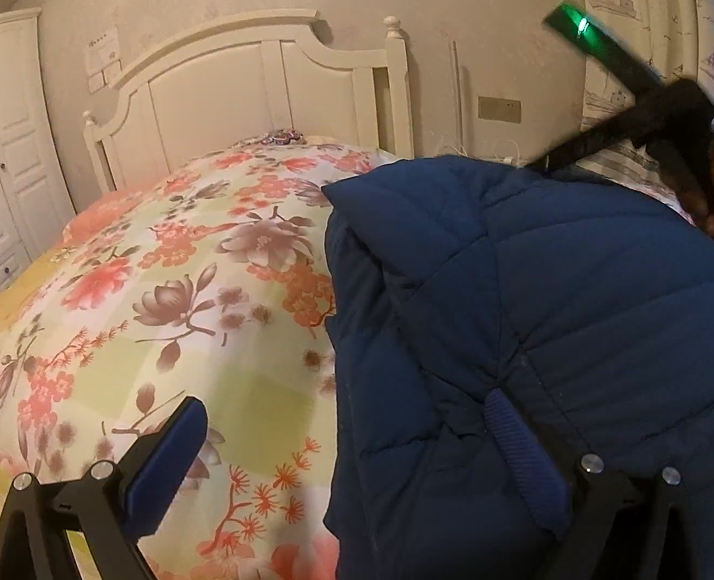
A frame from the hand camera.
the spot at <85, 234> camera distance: 39 inches
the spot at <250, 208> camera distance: 13 inches
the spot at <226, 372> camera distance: 7 inches
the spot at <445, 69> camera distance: 40 inches
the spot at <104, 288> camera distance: 9 inches
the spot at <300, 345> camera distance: 8 inches
